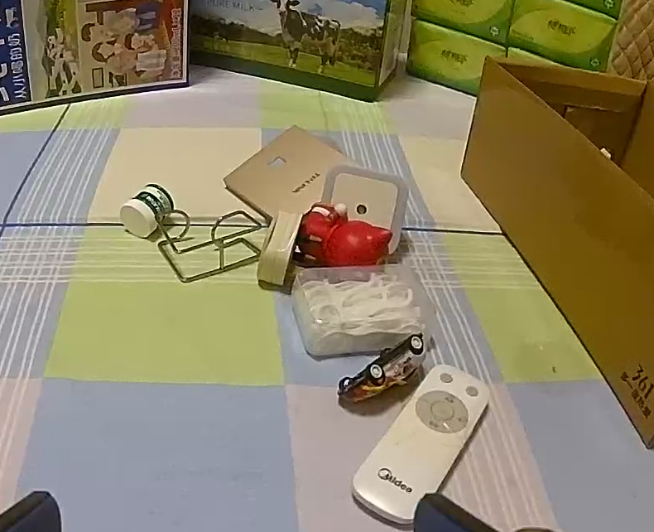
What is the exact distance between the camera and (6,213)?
1.538ft

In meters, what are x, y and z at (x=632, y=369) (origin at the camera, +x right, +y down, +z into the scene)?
(0.207, 0.062, 0.374)

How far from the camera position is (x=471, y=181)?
1.919 ft

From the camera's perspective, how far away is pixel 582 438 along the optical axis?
358 mm

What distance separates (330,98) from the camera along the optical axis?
0.713 m

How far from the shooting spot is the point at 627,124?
606 mm

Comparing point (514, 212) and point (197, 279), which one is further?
point (514, 212)

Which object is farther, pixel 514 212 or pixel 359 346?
pixel 514 212

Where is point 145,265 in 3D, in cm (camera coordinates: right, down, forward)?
(-13.2, -0.2, 43.7)

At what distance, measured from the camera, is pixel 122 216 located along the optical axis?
46.1 centimetres

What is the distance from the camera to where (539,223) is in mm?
477

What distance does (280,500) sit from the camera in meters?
0.297

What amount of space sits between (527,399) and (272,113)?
422 mm

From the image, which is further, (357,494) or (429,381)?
(429,381)

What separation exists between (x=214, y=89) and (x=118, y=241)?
1.009 feet

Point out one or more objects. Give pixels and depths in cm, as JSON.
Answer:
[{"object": "tan card", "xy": [286, 167], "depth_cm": 51.9}, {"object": "red toy", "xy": [343, 238], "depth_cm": 42.6}, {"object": "white remote", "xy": [421, 443], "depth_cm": 32.2}, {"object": "checked tablecloth", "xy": [156, 456], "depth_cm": 30.7}, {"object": "little toy car", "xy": [382, 366], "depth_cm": 34.8}, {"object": "cream-coloured roll", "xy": [274, 250], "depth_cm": 41.3}]

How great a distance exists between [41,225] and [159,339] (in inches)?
6.67

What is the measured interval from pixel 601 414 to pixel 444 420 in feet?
0.412
